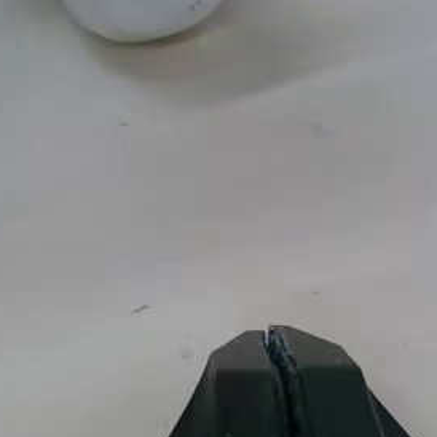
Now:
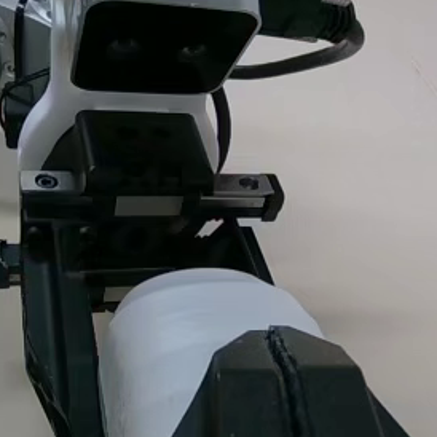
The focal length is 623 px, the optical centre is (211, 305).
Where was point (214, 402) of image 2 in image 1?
on the gripper
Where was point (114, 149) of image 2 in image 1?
out of view
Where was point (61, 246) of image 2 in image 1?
out of view
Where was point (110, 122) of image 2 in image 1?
out of view
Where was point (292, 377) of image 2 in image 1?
on the gripper
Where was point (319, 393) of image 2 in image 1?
on the gripper
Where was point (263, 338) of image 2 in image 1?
on the gripper
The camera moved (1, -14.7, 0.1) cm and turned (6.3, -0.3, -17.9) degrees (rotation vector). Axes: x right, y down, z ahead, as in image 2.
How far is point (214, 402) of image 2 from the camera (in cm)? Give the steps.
Same point in image 1: it moves with the camera, so can't triangulate
Estimated depth ≈ 6.9 cm
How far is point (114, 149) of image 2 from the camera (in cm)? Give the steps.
Same point in image 1: out of view, so can't triangulate
Estimated depth ≈ 16.0 cm
